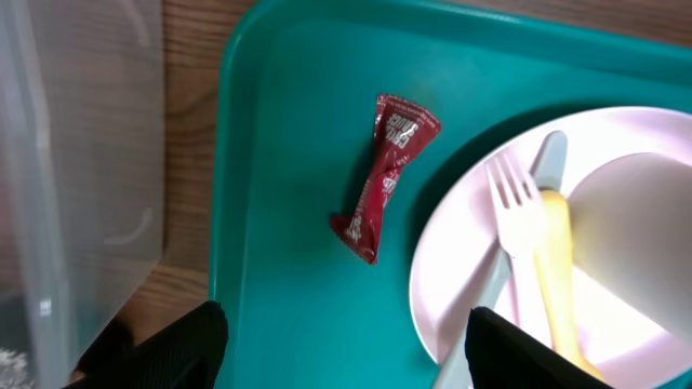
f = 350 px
Prompt: Along the line the hand is pointing, how far ahead of the fingertips does the red wrapper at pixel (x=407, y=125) lie?
Response: approx. 0.093 meters

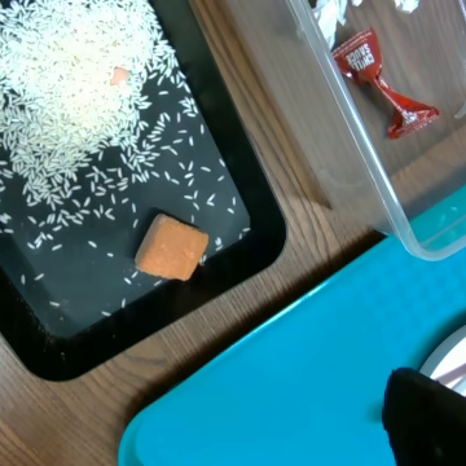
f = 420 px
Prompt: Along the line the hand is pointing, how far ahead of the fingertips does the black tray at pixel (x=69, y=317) lie?
Response: approx. 0.166 meters

